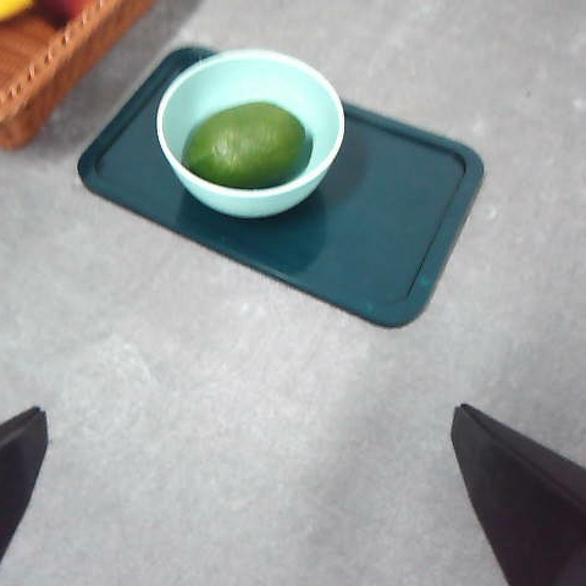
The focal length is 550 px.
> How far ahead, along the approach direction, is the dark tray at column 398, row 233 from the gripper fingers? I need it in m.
0.267
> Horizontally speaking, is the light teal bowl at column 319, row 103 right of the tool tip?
yes
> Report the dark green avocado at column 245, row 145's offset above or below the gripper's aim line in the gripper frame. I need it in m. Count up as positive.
+0.032
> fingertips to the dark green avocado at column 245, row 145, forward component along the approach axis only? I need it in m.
0.257
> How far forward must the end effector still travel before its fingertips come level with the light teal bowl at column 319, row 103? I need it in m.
0.289
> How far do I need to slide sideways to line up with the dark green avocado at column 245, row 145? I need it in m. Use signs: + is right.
-0.002
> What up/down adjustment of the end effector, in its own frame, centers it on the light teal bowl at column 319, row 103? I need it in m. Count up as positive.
+0.056
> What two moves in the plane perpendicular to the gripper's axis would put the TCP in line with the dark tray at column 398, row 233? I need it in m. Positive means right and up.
[+0.103, -0.029]
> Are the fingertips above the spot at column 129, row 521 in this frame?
yes
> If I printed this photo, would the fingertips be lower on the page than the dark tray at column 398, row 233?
yes
